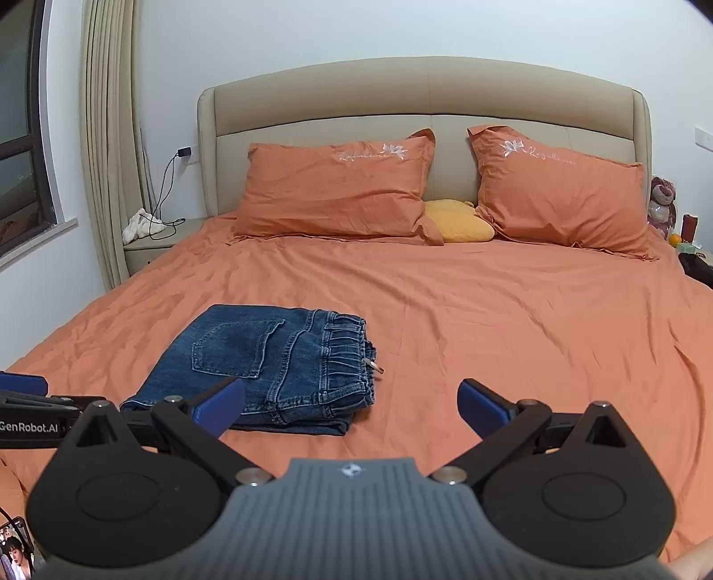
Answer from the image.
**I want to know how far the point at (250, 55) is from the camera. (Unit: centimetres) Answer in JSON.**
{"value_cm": 118.9}

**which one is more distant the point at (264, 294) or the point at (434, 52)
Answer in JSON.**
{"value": "point at (434, 52)"}

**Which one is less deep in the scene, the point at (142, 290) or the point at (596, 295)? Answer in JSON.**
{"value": "point at (596, 295)"}

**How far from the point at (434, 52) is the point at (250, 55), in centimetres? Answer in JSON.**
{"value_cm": 83.4}

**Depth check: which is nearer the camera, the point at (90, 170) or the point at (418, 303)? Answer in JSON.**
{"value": "point at (418, 303)"}

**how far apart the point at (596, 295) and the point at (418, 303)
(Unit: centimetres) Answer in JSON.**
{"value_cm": 43.6}

